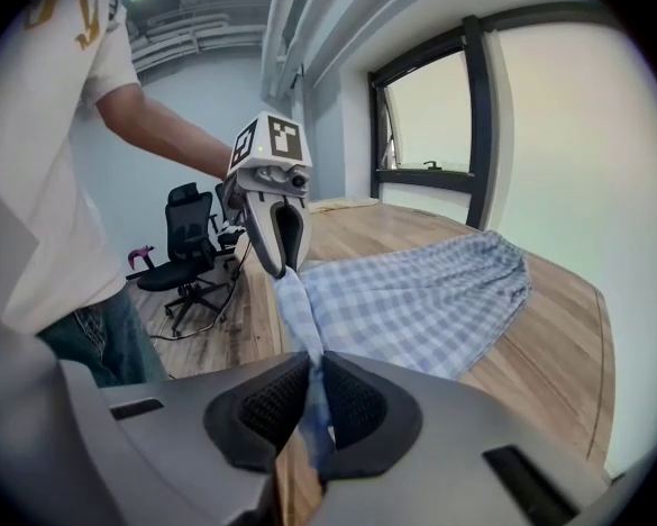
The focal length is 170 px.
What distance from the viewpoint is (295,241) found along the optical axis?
0.690 ft

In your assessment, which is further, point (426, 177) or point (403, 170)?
point (403, 170)

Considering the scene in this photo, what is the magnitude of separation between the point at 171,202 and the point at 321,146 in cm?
156.9

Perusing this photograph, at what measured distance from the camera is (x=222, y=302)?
1.305 m

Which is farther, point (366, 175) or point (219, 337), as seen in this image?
point (366, 175)

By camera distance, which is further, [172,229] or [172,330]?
[172,229]

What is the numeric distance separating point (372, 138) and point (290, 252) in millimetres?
1517

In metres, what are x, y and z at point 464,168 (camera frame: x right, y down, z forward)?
(0.832, -0.578, 0.815)

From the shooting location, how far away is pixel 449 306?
0.177 metres

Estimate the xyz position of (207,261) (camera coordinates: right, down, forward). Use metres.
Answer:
(-0.894, -0.017, 1.085)

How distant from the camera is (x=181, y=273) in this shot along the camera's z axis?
0.886 m

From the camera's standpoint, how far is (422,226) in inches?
20.38

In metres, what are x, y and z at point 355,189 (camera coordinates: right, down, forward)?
(0.235, -0.632, 1.397)

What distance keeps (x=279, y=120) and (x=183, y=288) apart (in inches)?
57.54

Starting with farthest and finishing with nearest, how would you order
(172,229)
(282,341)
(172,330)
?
(172,229)
(172,330)
(282,341)

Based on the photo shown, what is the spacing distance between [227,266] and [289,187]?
201.9 cm

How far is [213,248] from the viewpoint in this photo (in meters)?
1.246

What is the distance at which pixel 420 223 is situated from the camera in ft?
1.813

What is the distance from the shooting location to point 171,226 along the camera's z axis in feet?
3.822

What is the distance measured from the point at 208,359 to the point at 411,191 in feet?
5.866

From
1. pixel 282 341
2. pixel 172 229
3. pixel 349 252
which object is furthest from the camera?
pixel 172 229

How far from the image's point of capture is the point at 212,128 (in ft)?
4.734

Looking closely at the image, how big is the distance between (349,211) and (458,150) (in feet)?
2.778
